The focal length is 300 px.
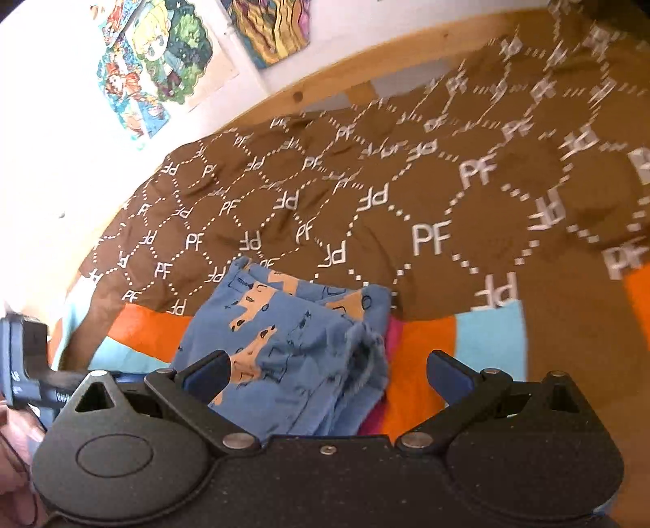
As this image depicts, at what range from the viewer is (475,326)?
18.4 cm

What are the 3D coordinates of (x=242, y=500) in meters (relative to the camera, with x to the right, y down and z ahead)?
(-0.015, 0.037, 0.040)

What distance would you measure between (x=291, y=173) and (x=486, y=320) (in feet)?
1.250

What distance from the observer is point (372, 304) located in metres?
0.226

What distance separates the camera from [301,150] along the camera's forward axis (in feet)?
1.528

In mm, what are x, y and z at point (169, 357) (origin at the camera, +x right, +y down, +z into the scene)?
(-207, 99, 346)

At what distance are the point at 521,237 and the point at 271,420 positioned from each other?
0.702 feet

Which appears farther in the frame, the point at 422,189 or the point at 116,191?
the point at 116,191

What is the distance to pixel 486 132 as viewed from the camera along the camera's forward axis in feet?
0.799

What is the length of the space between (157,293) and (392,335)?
374 mm

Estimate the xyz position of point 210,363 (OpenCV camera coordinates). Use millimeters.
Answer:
(-45, 32, 106)

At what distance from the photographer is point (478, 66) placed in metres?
0.289

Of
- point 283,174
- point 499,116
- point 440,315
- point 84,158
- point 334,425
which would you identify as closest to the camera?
point 334,425

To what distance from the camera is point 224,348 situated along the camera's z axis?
0.841 feet

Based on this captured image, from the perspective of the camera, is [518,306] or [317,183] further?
[317,183]

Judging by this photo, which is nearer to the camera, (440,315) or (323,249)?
(440,315)

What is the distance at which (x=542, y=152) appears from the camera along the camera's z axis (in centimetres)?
18.6

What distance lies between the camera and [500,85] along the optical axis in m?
0.269

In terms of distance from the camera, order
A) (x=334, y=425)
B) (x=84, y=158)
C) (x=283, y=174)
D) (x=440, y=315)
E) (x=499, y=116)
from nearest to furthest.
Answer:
(x=334, y=425)
(x=440, y=315)
(x=499, y=116)
(x=283, y=174)
(x=84, y=158)

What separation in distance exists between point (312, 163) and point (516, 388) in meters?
0.449

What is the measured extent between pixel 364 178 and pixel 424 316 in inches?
6.79

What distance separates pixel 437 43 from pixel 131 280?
0.628 meters

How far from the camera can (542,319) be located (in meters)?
0.151
